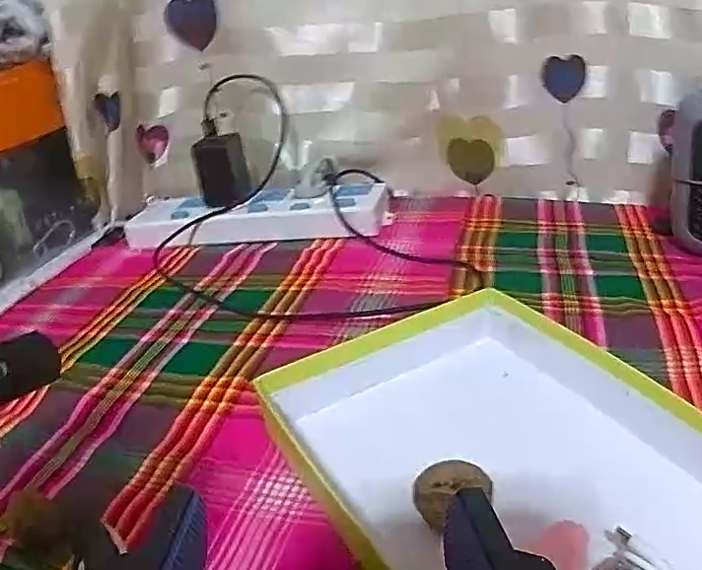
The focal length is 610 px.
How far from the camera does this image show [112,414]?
337mm

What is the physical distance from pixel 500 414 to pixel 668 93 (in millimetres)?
374

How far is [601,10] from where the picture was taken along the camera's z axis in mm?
462

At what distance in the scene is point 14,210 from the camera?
56.4cm

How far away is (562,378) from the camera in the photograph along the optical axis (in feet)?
1.015

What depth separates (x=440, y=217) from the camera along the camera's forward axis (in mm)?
557

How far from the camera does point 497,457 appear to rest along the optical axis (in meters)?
0.271

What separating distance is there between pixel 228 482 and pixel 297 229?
30.3 cm

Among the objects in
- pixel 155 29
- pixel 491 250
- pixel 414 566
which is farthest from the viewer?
pixel 155 29

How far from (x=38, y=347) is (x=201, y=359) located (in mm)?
196

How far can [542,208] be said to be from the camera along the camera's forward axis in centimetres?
55.5

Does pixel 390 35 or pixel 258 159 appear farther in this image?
pixel 258 159

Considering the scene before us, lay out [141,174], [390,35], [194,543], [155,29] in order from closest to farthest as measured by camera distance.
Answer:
[194,543], [390,35], [155,29], [141,174]

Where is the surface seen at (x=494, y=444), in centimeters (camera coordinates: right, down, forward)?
(7.0, 7.5, 28.0)

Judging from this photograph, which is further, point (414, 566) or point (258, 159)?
point (258, 159)

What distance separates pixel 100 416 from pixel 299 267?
21.0cm

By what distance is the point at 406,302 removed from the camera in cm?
41.9

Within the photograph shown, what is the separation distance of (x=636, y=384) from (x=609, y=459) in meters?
0.037

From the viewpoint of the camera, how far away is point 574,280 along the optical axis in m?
0.423

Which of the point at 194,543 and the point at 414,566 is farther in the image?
the point at 414,566

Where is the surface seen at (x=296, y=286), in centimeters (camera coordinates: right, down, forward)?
(-4.2, 0.1, 46.2)

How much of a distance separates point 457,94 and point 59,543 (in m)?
0.487

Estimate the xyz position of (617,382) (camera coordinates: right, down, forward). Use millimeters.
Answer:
(130, 44, 273)
